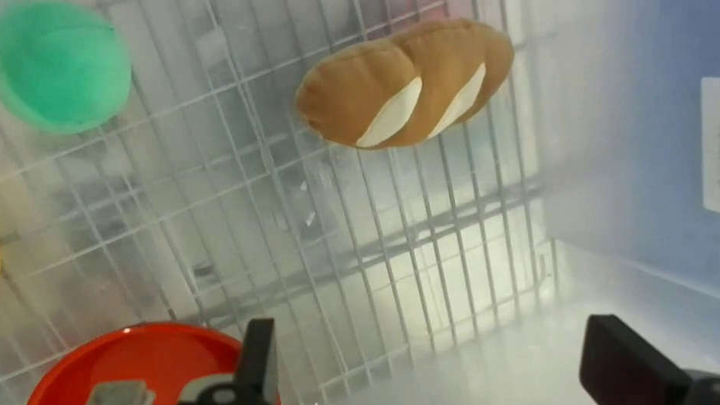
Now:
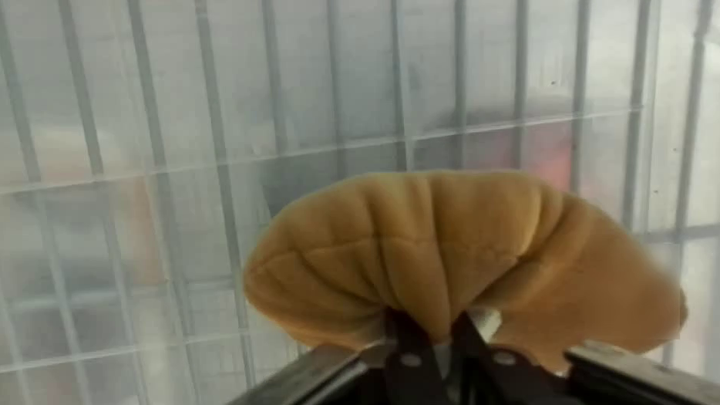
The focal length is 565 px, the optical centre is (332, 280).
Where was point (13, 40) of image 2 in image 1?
[160, 36]
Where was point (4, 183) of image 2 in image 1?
[168, 116]
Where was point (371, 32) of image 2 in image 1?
out of view
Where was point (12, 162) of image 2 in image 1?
[171, 103]
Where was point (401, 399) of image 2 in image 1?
on the gripper
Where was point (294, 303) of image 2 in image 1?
[345, 136]
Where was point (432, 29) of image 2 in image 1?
out of view
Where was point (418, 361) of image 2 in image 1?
on the gripper
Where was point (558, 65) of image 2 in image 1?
out of view
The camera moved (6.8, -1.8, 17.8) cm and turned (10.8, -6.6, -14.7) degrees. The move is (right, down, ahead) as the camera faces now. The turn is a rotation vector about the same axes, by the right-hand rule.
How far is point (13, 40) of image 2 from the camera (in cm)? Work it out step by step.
In image 1: (160, 36)
Lens distortion: small
Without the rotation = (160, 36) rotated by (-10.8, 6.6, 14.7) degrees = (285, 133)
Disparity in x = 285 - 13 = 272 px
Pixels from centre = 285 - 332 = -47 px
Depth = (focal length * move right - pixels from centre * move ahead) / disparity = (565 * 6.8 - (-47) * 17.8) / 272 = (3842 - (-836.6)) / 272 = 4678.6 / 272 = 17.2 cm
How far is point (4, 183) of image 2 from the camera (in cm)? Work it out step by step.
In image 1: (168, 116)
Lens distortion: small
Without the rotation = (168, 116) rotated by (-10.8, 6.6, 14.7) degrees = (272, 203)
Disparity in x = 272 - 4 = 268 px
Pixels from centre = 272 - 332 = -60 px
Depth = (focal length * move right - pixels from centre * move ahead) / disparity = (565 * 6.8 - (-60) * 17.8) / 268 = (3842 - (-1068)) / 268 = 4910 / 268 = 18.3 cm
